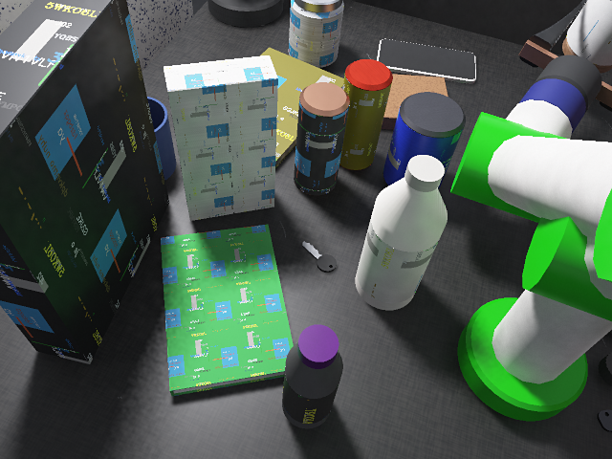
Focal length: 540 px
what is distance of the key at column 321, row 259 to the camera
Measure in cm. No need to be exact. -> That's 60 cm.
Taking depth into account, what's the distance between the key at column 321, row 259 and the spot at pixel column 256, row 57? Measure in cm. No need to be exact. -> Just about 22 cm.
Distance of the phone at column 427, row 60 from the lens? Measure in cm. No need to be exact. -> The depth is 82 cm.
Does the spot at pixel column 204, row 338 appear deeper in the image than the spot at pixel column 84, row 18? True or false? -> True
